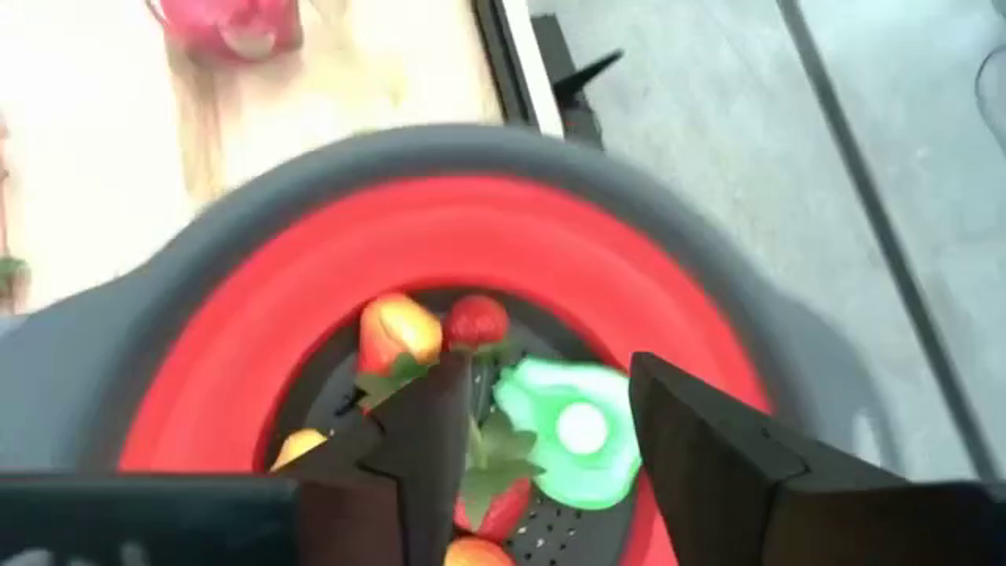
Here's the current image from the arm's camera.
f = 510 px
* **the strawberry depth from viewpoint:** 19 cm
